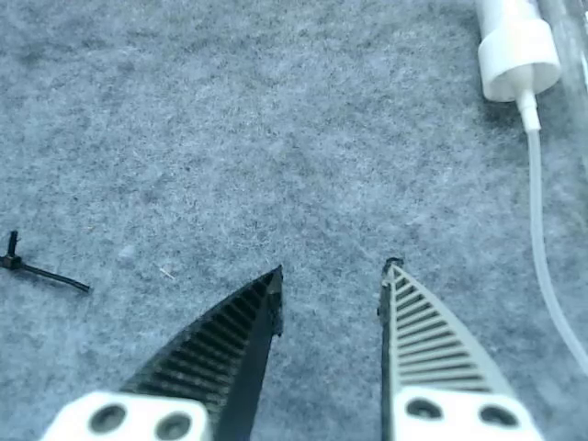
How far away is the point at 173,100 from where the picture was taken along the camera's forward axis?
0.154 metres

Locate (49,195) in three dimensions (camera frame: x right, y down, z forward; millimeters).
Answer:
(-89, -9, 150)

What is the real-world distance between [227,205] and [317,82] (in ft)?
0.182

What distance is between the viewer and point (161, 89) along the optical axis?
0.156 m

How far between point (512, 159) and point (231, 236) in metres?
0.097

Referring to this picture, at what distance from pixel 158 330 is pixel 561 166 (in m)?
0.141

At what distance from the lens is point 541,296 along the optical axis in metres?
0.127

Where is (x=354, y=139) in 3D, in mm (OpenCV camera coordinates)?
(20, -28, 144)

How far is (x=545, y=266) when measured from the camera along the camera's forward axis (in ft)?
0.420

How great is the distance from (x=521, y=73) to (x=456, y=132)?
26 mm

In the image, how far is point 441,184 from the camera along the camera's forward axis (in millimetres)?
138

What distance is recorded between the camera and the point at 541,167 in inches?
5.36

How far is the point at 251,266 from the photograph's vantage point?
5.38 inches

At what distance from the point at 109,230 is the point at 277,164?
0.062 meters

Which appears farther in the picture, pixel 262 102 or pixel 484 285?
pixel 262 102

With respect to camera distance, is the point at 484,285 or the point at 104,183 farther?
the point at 104,183

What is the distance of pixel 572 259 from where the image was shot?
128 mm

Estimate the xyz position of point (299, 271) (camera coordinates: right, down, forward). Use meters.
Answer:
(0.001, 0.017, 0.135)

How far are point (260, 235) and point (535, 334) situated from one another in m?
0.089

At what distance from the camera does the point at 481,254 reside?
0.131 meters
